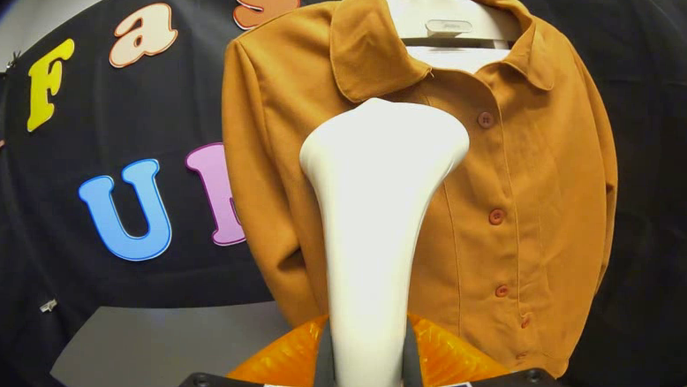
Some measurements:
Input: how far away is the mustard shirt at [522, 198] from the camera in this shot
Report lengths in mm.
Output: That's 240 millimetres.
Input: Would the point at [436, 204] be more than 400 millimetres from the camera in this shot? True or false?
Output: false
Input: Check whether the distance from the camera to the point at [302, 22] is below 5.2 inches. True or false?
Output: false
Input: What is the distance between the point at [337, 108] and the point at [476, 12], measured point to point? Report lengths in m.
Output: My estimate is 0.204 metres.
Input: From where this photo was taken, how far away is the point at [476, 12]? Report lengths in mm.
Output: Estimated at 226 millimetres.
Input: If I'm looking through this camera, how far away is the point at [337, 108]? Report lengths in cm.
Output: Roughly 21.9 centimetres from the viewpoint.
